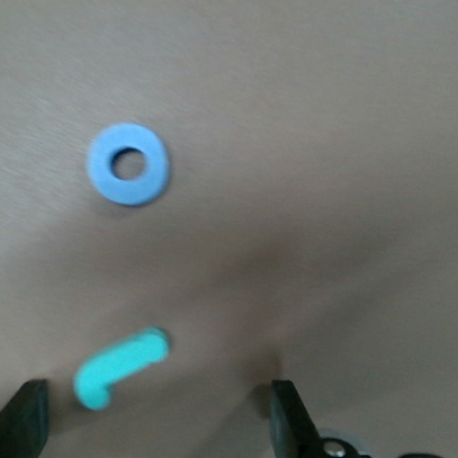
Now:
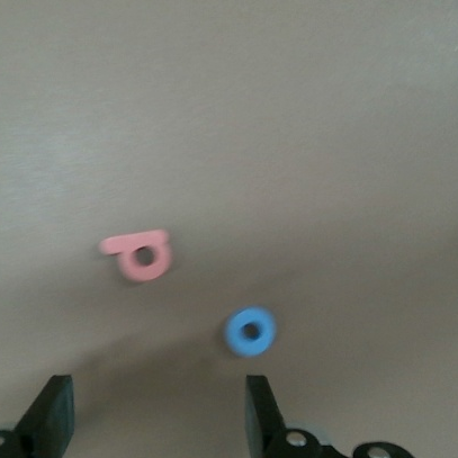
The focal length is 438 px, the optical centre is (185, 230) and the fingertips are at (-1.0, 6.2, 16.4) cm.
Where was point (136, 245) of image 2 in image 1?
out of view
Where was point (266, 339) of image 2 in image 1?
[154, 175]
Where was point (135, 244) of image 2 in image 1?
out of view
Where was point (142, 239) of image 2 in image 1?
out of view
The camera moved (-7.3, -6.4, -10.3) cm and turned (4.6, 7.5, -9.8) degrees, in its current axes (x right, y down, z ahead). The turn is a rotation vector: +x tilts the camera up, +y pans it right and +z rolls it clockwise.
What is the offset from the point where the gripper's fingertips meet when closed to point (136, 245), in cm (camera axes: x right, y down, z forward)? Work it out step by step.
Match in image 1: out of view, so can't triangulate
Depth: about 22.0 cm
Right of the camera = (x - centre x) * depth / focal length = (136 - 185) * 22.0 / 438 = -2.5 cm
Down from the camera = (y - centre y) * depth / focal length = (245 - 230) * 22.0 / 438 = 0.8 cm
From the fingertips = (right, down, depth) - fingertips = (-2.5, 0.8, 22.0) - (-1.0, 6.2, 16.4) = (-1.5, -5.4, 5.6) cm
Between the fingers? no
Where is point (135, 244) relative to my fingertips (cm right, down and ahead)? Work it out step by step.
Match in image 1: out of view, so can't triangulate
Depth: about 22.0 cm
Right of the camera = (x - centre x) * depth / focal length = (135 - 185) * 22.0 / 438 = -2.5 cm
Down from the camera = (y - centre y) * depth / focal length = (244 - 230) * 22.0 / 438 = 0.7 cm
From the fingertips = (right, down, depth) - fingertips = (-2.5, 0.7, 22.0) - (-1.0, 6.2, 16.4) = (-1.5, -5.5, 5.6) cm
Between the fingers? no
